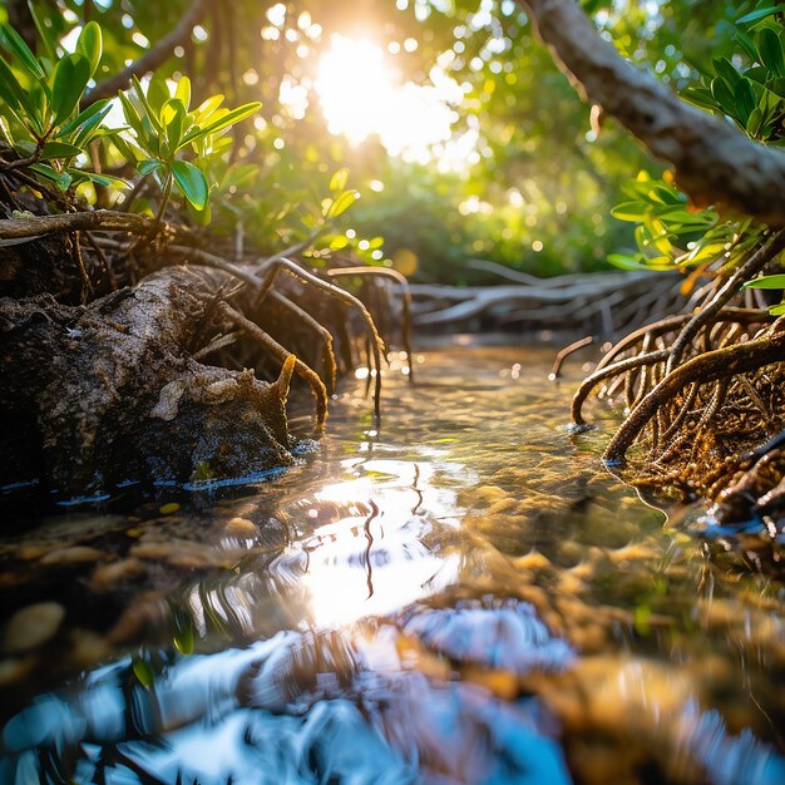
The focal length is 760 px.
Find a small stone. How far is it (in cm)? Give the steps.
Pixel: (114, 573)
Endpoints: (90, 583), (143, 564)
Span in pixels = sqrt((143 - 90)^2 + (583 - 564)^2) = 56 px
Physical span: about 5.5 cm
Distance = focal length * physical span / span in pixels = 760 * 5.5 / 56 = 74.6 cm
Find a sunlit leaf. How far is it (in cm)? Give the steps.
Pixel: (231, 118)
Endpoints: (200, 133), (261, 104)
Span in pixels = sqrt((261 - 200)^2 + (133 - 104)^2) = 68 px
Physical span: about 9.0 cm
Distance = focal length * physical span / span in pixels = 760 * 9.0 / 68 = 100.6 cm
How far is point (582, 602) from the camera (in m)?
0.695
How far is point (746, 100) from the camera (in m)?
0.921
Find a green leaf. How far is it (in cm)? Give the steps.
Pixel: (68, 85)
Endpoints: (57, 124), (78, 54)
Span in pixels = sqrt((78 - 57)^2 + (124 - 54)^2) = 73 px
Physical span: about 8.5 cm
Distance = focal length * physical span / span in pixels = 760 * 8.5 / 73 = 88.5 cm
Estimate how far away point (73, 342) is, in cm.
96.0
